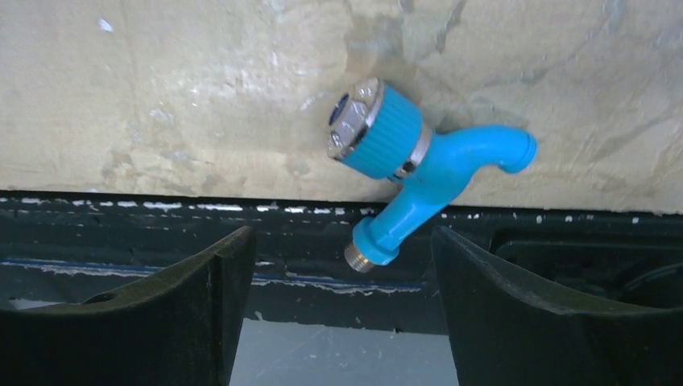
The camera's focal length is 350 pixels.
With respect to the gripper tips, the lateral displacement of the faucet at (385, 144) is 1.6 cm right.
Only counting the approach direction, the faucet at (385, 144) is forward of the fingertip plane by 1.9 cm.
